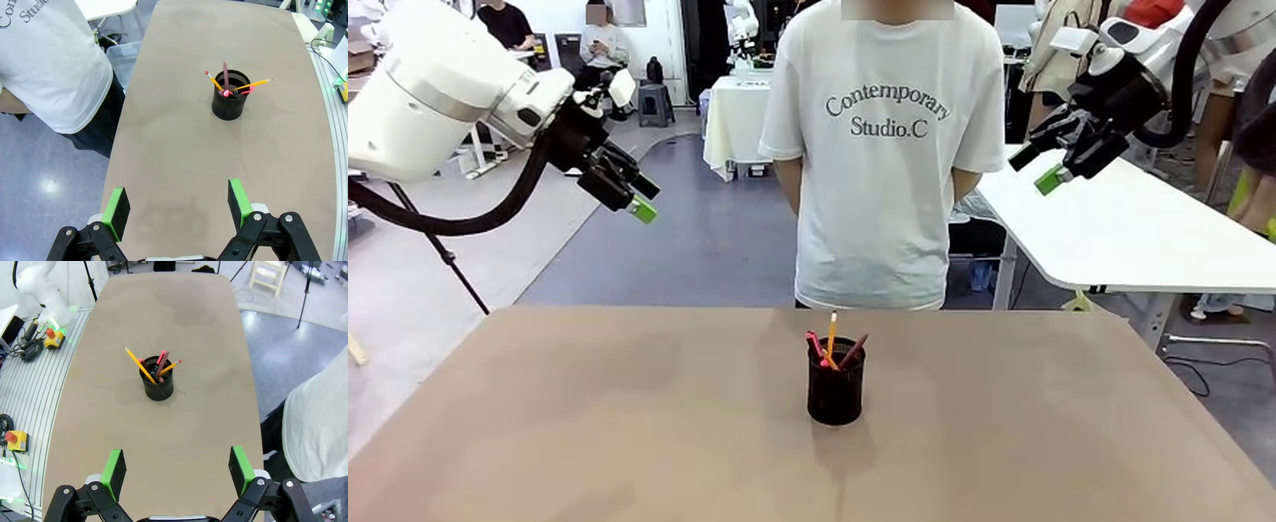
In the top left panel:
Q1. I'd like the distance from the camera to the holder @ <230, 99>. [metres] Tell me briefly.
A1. 0.405 metres from the camera.

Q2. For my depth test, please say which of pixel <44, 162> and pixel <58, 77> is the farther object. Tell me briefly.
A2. Pixel <44, 162> lies farther out.

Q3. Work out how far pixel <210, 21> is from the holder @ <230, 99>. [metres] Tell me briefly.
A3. Approximately 0.425 metres.

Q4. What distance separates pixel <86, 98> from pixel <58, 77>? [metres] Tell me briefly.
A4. It's about 0.118 metres.

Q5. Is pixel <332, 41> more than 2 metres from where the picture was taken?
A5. No.

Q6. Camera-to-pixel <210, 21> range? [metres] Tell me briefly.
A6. That's 0.648 metres.

